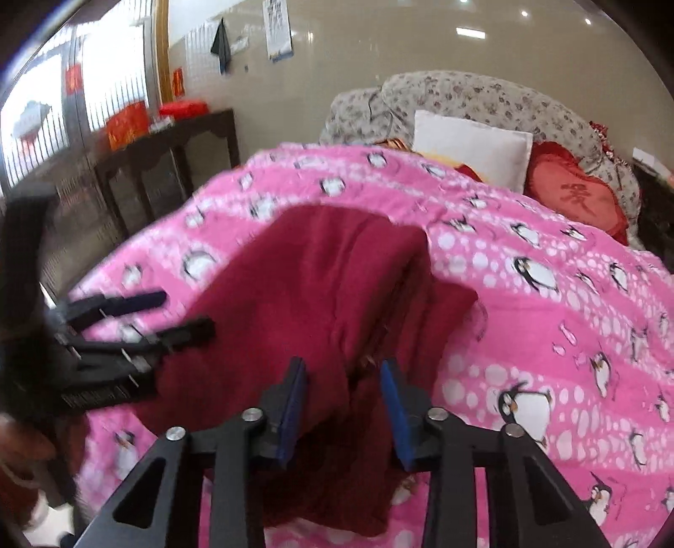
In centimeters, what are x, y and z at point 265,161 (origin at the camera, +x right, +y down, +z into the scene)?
(-18.2, -33.9, 56.2)

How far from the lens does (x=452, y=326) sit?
0.169 meters

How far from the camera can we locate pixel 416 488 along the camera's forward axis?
4.88 inches

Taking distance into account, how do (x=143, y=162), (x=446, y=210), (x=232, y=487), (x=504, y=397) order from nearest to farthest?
(x=232, y=487) < (x=504, y=397) < (x=446, y=210) < (x=143, y=162)

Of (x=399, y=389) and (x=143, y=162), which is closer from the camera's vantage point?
(x=399, y=389)

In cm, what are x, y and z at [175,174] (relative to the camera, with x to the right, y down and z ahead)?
(-154.3, -117.8, 190.0)

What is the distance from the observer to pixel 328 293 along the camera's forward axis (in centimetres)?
17.8

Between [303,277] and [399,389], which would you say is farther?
[303,277]

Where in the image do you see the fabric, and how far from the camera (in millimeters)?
(303, 295), 181 millimeters

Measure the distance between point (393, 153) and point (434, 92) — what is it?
0.550 meters

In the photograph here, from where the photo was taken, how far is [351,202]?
0.318m

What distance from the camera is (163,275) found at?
28.8 centimetres

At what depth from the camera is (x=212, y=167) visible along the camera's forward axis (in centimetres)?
175.3

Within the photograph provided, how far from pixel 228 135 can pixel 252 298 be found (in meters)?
1.859

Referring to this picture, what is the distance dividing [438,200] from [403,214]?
8.6 cm

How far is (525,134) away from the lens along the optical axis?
54.7 centimetres

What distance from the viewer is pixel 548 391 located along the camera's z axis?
0.143 metres

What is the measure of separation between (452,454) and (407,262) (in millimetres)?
125
